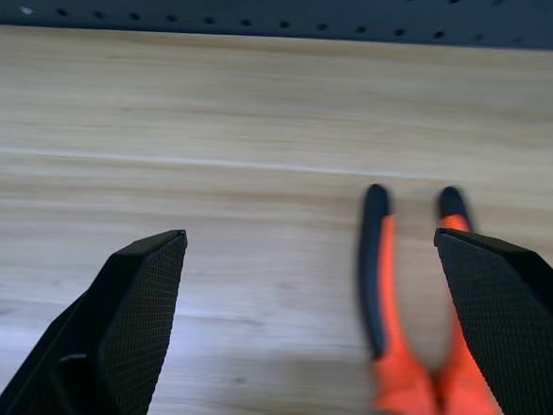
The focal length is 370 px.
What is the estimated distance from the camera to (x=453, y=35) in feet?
0.84

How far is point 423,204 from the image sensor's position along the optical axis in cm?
19.9

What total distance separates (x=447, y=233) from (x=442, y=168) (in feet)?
0.41

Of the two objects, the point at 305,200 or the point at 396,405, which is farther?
the point at 305,200

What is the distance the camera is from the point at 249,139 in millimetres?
220

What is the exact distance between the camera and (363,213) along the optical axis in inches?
7.11

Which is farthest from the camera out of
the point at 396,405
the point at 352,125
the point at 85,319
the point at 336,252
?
the point at 352,125

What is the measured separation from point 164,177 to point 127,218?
0.03 meters

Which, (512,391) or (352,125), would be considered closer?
(512,391)

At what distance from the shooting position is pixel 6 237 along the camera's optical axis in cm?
18.6

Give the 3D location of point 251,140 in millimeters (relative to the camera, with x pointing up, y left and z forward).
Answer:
(39, 14, 220)

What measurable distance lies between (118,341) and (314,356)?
11.6 centimetres

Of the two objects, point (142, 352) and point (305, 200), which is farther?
point (305, 200)

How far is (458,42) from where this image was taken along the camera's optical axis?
0.848ft

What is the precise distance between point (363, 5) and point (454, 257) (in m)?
0.21

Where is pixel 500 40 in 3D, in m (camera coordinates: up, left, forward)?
(0.115, -0.154, 0.256)

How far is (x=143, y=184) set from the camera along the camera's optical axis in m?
0.20

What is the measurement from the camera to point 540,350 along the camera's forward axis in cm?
6.4

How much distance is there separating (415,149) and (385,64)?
73 millimetres

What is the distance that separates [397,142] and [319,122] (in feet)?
0.15

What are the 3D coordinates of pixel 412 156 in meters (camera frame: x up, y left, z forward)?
(0.029, -0.079, 0.216)

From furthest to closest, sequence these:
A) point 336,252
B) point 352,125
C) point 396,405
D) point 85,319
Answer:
1. point 352,125
2. point 336,252
3. point 396,405
4. point 85,319

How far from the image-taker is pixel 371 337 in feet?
0.51
